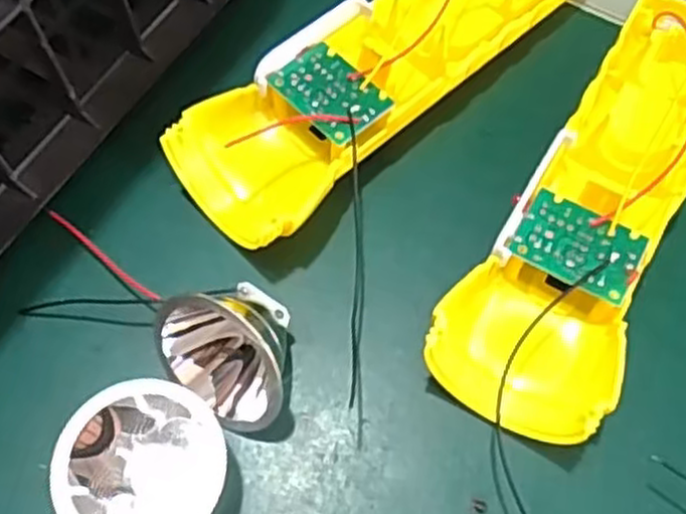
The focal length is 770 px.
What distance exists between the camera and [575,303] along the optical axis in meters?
0.234

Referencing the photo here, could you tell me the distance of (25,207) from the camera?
25.3 cm

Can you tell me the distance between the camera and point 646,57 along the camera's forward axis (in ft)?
0.880

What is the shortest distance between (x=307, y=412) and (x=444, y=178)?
0.092 meters

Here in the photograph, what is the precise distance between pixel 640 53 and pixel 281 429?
177 mm

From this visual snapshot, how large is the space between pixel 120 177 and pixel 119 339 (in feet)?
0.187

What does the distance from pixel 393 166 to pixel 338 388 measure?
8.0 cm

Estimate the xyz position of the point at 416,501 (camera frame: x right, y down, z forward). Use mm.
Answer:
(21, 71, 225)

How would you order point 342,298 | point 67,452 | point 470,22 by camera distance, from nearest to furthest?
point 67,452
point 342,298
point 470,22

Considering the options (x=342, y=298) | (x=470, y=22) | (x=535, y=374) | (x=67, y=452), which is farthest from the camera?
(x=470, y=22)

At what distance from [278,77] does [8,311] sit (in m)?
0.115

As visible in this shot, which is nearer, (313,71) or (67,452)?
(67,452)

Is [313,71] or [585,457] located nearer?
[585,457]

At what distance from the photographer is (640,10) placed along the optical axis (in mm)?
272

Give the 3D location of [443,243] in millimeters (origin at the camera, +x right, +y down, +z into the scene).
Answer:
(33, -4, 255)

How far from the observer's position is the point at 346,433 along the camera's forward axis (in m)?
0.232

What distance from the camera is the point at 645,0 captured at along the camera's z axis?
275 millimetres

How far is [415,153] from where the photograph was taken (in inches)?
10.61

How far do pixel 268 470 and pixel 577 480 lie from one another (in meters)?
0.091

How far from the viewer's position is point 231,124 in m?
0.253

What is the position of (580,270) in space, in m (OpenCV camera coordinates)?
(0.069, 0.004, 0.223)

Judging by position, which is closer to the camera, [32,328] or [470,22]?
[32,328]

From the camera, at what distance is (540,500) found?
224 mm
